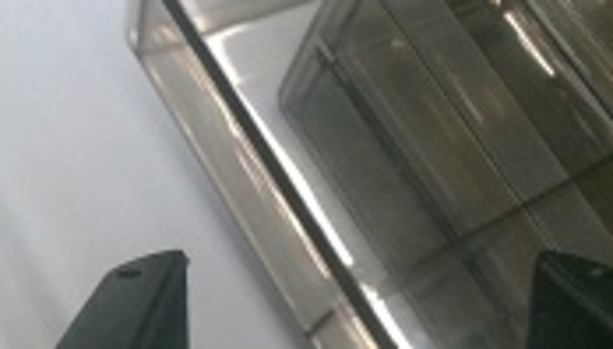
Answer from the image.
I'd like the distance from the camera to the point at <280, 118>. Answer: 25.8 cm.
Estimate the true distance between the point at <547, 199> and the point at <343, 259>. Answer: Looks like 7.2 cm.
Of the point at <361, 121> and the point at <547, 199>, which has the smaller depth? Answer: It's the point at <547, 199>.
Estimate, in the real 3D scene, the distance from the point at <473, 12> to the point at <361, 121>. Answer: It's about 5.5 cm.
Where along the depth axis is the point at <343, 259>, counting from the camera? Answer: Depth: 13.5 cm.
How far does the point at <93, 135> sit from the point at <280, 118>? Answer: 6.2 cm or so.
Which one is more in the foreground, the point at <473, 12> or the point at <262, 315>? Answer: The point at <473, 12> is closer to the camera.
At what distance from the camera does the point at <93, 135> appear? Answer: Maybe 23.4 cm.
